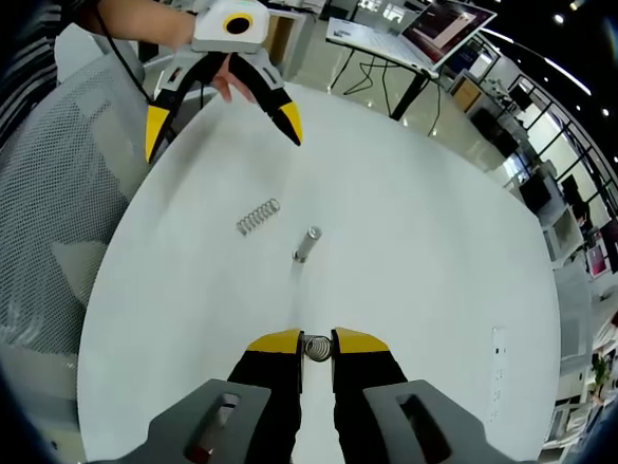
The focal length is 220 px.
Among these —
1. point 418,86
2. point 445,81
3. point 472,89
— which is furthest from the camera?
point 445,81

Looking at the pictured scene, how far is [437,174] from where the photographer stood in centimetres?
39.5

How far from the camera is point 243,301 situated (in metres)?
0.20

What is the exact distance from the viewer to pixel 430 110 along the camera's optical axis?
2638mm

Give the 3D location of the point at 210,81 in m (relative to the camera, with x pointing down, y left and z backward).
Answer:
(-0.170, 0.112, -0.194)

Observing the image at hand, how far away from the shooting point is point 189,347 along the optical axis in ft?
0.53

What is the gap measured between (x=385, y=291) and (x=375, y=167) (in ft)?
0.66

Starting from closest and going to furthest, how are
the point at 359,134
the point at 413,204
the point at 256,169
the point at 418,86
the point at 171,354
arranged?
the point at 171,354 → the point at 256,169 → the point at 413,204 → the point at 359,134 → the point at 418,86

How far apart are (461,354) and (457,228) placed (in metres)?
0.21

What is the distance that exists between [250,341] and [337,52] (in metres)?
3.67

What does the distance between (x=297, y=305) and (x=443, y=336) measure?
0.20 metres

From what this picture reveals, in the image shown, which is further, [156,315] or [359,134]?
[359,134]

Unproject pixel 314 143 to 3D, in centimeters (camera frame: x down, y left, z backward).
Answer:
(-13.9, -0.8, -33.1)

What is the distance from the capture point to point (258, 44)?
15.7 cm

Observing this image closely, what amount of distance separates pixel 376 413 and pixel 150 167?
33.9cm

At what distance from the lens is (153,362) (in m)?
0.14

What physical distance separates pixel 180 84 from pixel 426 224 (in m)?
0.36

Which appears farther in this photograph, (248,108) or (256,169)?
(248,108)

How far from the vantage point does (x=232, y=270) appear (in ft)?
0.69

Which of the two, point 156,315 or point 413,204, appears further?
point 413,204

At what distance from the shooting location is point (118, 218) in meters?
0.21

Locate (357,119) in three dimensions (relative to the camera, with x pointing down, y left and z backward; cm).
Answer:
(-22.7, -9.8, -40.5)

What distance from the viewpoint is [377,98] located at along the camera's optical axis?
2117 millimetres
